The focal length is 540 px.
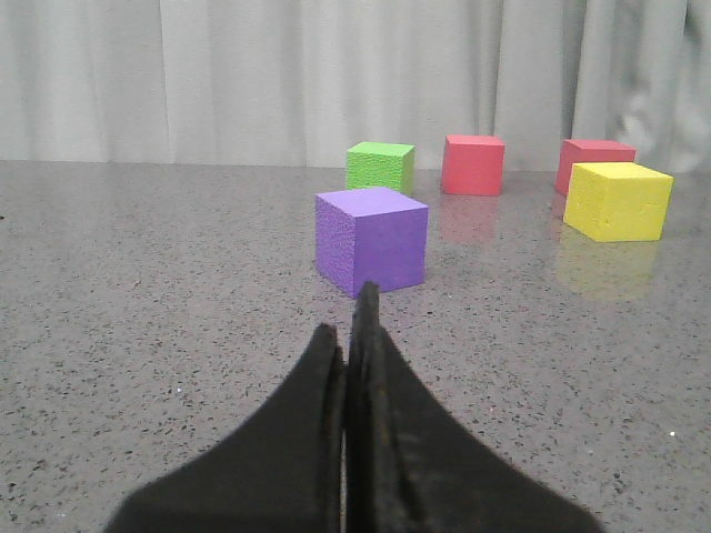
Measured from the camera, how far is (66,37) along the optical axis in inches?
27.57

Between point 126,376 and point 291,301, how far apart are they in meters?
0.117

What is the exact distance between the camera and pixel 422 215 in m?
0.378

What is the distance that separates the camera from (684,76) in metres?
0.752

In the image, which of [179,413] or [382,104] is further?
[382,104]

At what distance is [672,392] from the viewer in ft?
0.930

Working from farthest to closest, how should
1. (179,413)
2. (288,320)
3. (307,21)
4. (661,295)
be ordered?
(307,21), (661,295), (288,320), (179,413)

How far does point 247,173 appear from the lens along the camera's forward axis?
2.339ft

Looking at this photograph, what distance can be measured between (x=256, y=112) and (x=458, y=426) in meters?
0.706

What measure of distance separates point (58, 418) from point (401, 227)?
0.226 metres

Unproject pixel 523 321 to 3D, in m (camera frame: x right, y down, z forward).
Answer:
(0.107, 0.051, 0.351)

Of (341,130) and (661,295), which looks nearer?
(661,295)

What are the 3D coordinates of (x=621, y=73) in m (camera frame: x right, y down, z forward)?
(0.363, -0.230, 0.752)

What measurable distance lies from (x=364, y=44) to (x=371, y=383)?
68.5 centimetres

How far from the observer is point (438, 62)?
720 mm

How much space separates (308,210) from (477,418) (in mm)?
348

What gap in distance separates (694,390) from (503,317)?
0.110 meters

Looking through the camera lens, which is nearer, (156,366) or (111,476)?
(111,476)

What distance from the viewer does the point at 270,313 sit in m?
0.352

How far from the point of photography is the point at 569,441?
0.807 feet

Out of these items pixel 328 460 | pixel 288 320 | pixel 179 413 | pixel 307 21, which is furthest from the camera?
pixel 307 21

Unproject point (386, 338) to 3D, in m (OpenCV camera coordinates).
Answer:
(0.006, 0.019, 0.109)

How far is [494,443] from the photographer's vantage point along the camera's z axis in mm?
243
